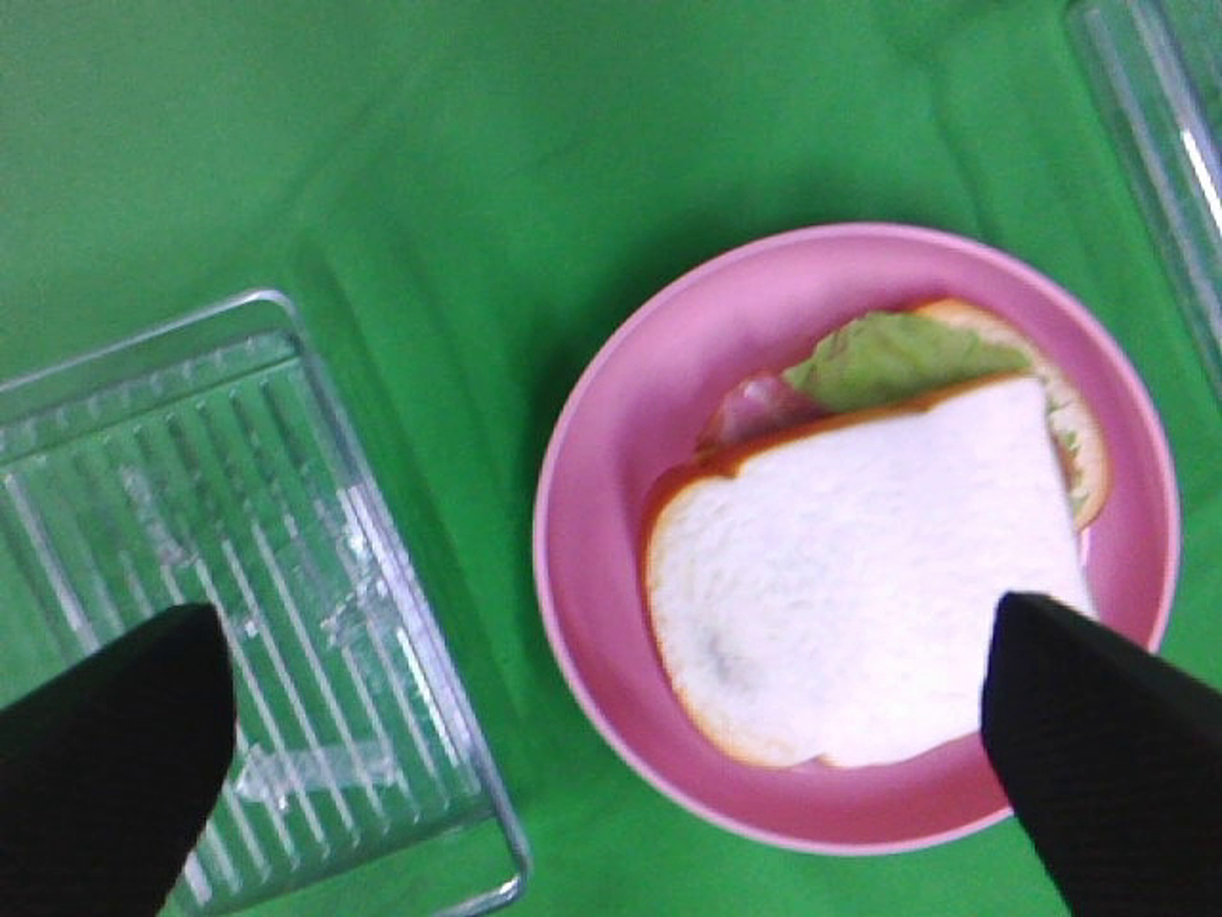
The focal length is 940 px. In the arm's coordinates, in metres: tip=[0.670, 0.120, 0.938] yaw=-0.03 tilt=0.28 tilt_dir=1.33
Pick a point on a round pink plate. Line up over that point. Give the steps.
Round pink plate: pixel (753, 310)
Where the gripper would land: (562, 469)
Gap right in the image: about 0.065 m
Gap up in the image: about 0.051 m
Image right, in the arm's axes = (cos(yaw), sin(yaw)) = (cos(-0.03), sin(-0.03)) = (1.000, -0.030)
Image up, in the arm's axes = (-sin(yaw), cos(yaw)) = (0.030, 1.000)
Move = gap right * image right + gap up * image up = 0.065 * (1.000, -0.030) + 0.051 * (0.030, 1.000) = (0.067, 0.049) m
New position = tip + move = (0.670, 0.120) + (0.067, 0.049) = (0.737, 0.169) m
Distance to move = sqrt(0.067^2 + 0.049^2) = 0.083 m
Already lined up (within 0.02 m)? 0.083 >= 0.02, so no
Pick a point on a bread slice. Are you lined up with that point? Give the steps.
Bread slice: pixel (833, 562)
Where the gripper would land: (562, 469)
Gap right in the image: about 0.082 m
Gap up in the image: about -0.026 m
Image right, in the arm's axes = (cos(yaw), sin(yaw)) = (cos(-0.03), sin(-0.03)) = (1.000, -0.030)
Image up, in the arm's axes = (-sin(yaw), cos(yaw)) = (0.030, 1.000)
Move = gap right * image right + gap up * image up = 0.082 * (1.000, -0.030) + (-0.026) * (0.030, 1.000) = (0.081, -0.028) m
New position = tip + move = (0.670, 0.120) + (0.081, -0.028) = (0.751, 0.092) m
Distance to move = sqrt(0.081^2 + (-0.028)^2) = 0.086 m
Lined up (within 0.02 m)? 0.086 >= 0.02, so no
